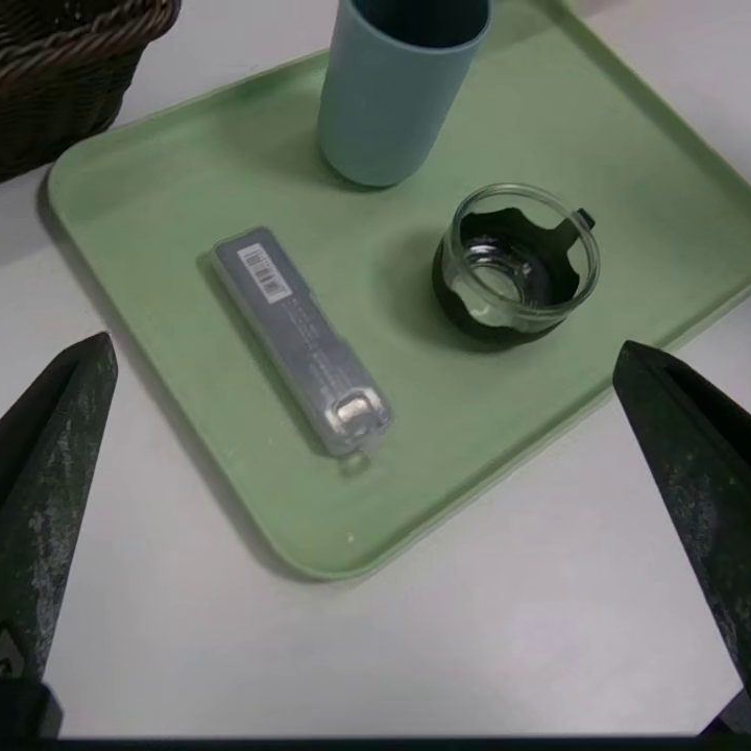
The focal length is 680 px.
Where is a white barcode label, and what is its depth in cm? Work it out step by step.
Pixel: (267, 277)
Edge pixels: (248, 247), (282, 300)
Apparent size = √((282 − 248)² + (300 − 247)²) = 63 px
Actual size ≈ 3.3 cm
Distance from the camera = focal length × actual size ÷ apparent size = 680 × 3.3 ÷ 63 = 35.6 cm
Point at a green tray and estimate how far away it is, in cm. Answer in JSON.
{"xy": [212, 170], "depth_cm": 37.8}
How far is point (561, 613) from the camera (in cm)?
31.1
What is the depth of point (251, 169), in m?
0.383
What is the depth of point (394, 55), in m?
0.295
